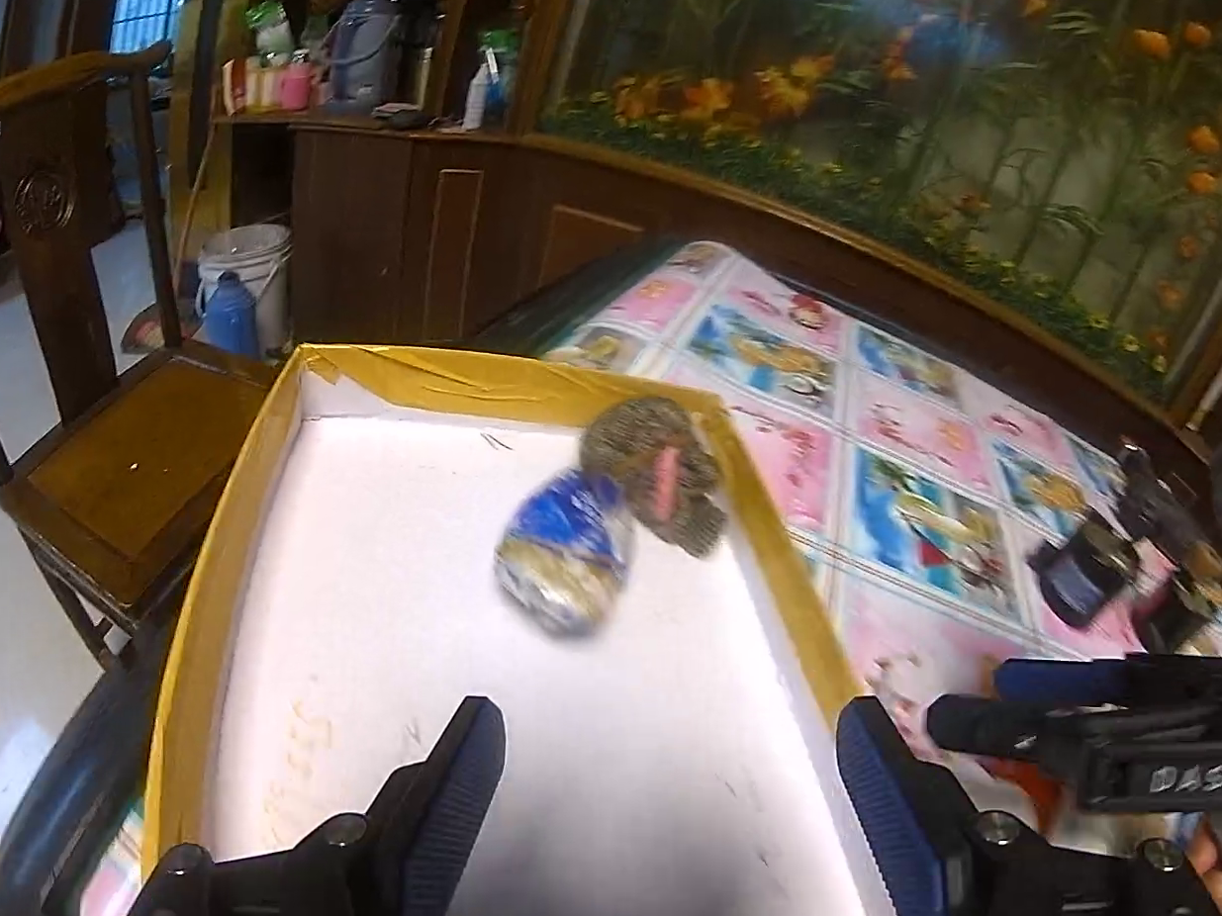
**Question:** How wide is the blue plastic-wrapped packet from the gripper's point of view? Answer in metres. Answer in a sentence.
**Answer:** The real width of the blue plastic-wrapped packet is roughly 0.051m.

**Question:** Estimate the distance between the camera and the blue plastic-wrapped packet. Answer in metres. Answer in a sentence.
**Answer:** From the lens, the blue plastic-wrapped packet is about 0.229m away.

